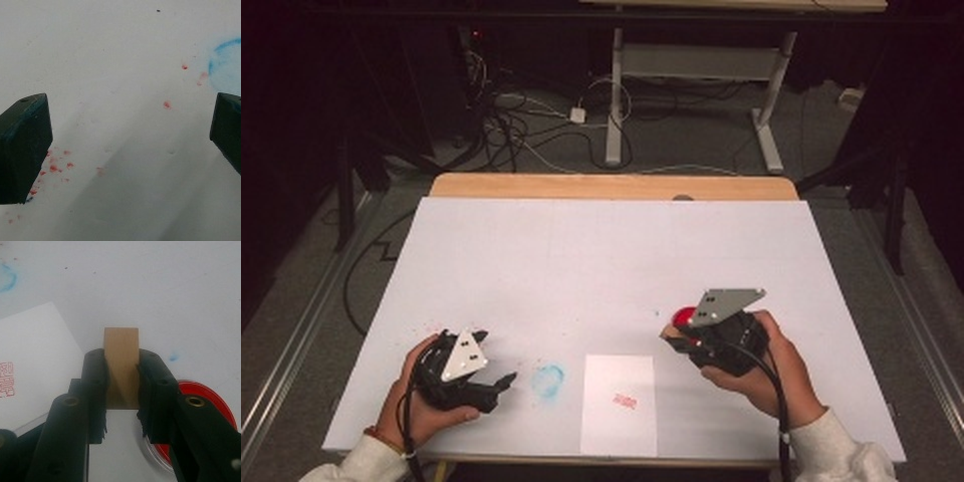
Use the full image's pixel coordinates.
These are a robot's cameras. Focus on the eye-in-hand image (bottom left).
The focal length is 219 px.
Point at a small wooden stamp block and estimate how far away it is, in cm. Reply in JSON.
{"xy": [120, 366], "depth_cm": 9.7}
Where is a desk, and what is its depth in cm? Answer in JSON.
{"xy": [201, 286], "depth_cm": 26.6}
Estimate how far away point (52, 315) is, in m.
0.222
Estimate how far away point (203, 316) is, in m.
0.246
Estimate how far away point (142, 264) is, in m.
0.269
